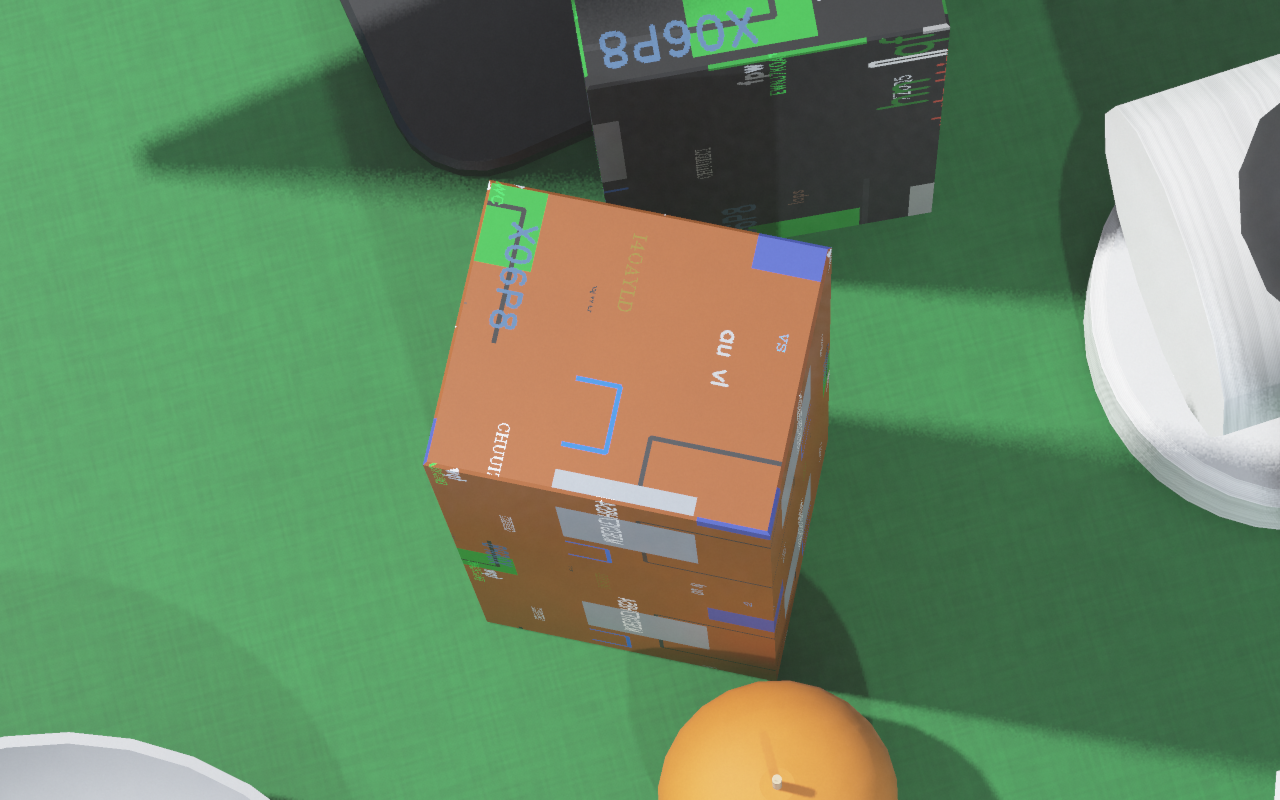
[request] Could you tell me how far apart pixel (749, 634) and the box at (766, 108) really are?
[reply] 13.7 centimeters.
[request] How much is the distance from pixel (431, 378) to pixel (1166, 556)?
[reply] 20.9 centimeters.
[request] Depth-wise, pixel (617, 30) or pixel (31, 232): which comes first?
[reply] Pixel (617, 30).
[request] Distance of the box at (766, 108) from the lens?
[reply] 105.1 centimeters.
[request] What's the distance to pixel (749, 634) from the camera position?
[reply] 107.8 centimeters.
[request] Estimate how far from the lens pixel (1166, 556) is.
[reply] 114.5 centimeters.
